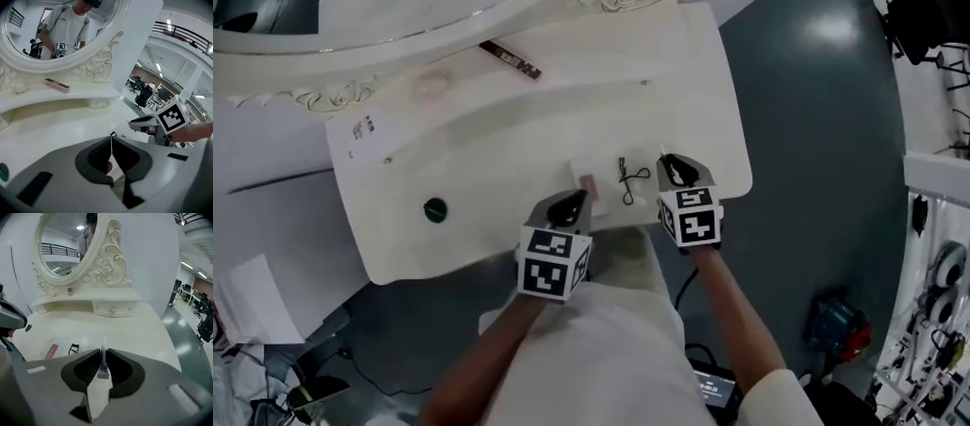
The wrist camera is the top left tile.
The camera sees the surface at (146, 62) at a depth of 334.5 cm.
The scene depth at the surface at (152, 121) is 16.0 cm.
The distance from the camera to the surface at (55, 105) comes out to 25.2 cm.
Relative to the camera, the surface at (109, 53) sits at a depth of 26.5 cm.
As for the surface at (123, 126) and the surface at (155, 101), the farther away is the surface at (155, 101).
